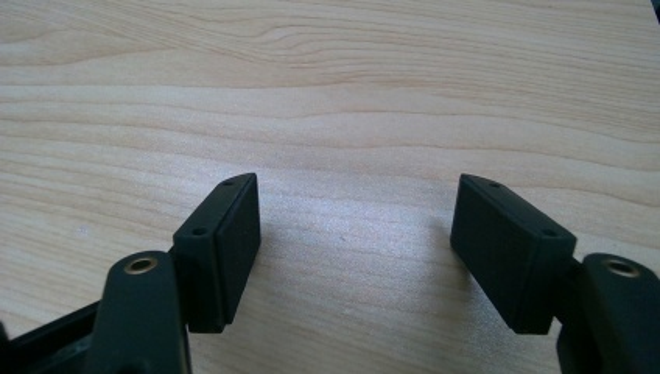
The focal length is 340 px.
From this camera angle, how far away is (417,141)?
0.130 metres

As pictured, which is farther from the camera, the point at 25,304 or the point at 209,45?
the point at 209,45

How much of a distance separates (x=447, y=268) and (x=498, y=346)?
0.083 ft

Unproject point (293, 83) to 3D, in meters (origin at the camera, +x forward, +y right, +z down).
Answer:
(0.142, -0.015, -0.043)

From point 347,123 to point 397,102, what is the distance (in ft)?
0.078

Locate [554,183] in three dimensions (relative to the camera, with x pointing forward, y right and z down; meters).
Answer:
(0.123, 0.082, -0.001)

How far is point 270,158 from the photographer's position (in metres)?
0.125

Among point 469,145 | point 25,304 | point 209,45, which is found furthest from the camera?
point 209,45

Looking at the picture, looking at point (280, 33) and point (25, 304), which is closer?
point (25, 304)

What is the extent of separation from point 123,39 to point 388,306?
0.160 meters

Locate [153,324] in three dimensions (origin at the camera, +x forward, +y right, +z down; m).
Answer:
(0.050, -0.026, 0.020)

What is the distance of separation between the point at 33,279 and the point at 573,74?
0.218 meters

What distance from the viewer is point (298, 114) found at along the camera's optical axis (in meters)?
0.134

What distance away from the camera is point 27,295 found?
101 mm

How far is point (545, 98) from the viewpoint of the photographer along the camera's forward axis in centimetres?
14.1

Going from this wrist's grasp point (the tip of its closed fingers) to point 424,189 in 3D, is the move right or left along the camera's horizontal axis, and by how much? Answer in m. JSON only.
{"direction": "right", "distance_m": 0.025}

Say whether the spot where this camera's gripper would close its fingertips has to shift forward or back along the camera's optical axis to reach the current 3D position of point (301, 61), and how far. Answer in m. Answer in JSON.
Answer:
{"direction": "forward", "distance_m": 0.035}

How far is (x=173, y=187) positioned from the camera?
4.67 inches

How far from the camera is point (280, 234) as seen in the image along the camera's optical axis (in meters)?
0.111

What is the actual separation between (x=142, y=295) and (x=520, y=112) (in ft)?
0.474

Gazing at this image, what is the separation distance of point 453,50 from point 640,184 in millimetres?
89

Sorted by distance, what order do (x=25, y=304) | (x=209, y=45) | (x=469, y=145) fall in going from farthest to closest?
1. (x=209, y=45)
2. (x=469, y=145)
3. (x=25, y=304)

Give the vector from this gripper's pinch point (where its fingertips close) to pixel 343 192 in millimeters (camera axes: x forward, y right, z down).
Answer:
(7, -4, -5)

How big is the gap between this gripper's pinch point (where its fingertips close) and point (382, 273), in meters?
0.023

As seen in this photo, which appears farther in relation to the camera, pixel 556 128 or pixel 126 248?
pixel 556 128

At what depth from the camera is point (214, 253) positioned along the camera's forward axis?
65mm

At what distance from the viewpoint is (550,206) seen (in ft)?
0.389
